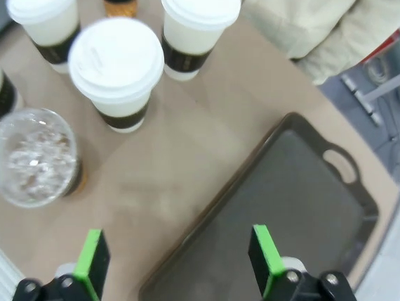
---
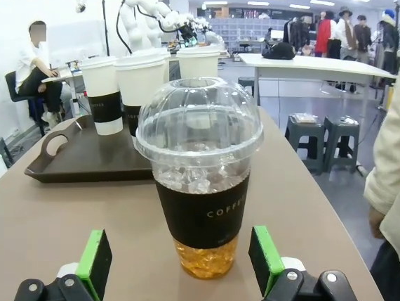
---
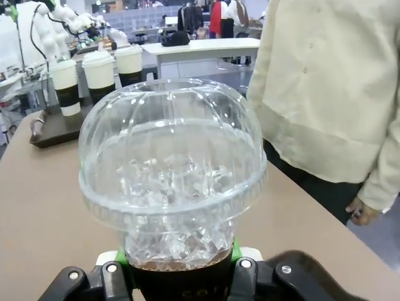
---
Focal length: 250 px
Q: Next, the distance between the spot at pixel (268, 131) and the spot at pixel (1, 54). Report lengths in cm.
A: 249.1
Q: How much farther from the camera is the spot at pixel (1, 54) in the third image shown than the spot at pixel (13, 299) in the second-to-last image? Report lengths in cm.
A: 157.1
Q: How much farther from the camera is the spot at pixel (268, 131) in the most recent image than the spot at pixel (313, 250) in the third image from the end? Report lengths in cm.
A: 27.7
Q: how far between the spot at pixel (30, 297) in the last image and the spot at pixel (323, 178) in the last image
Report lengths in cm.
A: 60.9
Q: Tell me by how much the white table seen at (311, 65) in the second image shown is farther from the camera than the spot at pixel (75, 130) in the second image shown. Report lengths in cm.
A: 100.8
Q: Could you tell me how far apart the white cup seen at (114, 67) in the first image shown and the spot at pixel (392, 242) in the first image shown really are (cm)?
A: 203.7
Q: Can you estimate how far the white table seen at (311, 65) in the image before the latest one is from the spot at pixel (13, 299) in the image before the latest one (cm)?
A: 186.3
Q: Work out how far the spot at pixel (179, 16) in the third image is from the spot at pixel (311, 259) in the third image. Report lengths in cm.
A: 654.3
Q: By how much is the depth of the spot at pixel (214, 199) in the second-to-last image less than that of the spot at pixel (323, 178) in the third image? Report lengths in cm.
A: 38.1
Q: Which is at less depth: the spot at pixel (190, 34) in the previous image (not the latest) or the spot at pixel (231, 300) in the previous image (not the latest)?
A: spot at pixel (231, 300) in the previous image (not the latest)
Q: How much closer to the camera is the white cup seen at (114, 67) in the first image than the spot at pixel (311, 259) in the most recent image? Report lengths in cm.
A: 4.3
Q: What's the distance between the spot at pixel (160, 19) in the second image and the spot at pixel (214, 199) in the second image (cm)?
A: 234.6
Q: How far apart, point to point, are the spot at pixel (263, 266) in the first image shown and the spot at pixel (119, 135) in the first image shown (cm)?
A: 30.4
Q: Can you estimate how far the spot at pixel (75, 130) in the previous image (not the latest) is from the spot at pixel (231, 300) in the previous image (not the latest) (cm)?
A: 53.3
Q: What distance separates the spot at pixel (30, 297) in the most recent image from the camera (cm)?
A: 23.2
